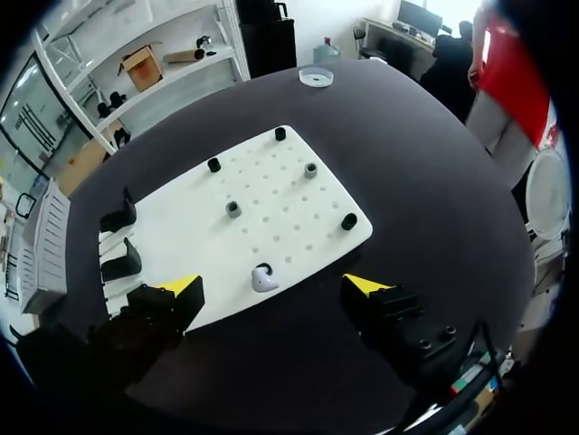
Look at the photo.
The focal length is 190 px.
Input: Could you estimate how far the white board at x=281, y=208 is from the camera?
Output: 17.1 cm
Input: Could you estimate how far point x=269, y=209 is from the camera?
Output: 17.2 cm
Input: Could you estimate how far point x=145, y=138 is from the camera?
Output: 25.9 cm
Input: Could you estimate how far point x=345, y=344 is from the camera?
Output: 12.0 cm
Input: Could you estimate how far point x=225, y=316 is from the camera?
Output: 13.5 cm
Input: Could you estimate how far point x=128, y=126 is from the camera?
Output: 126.0 cm
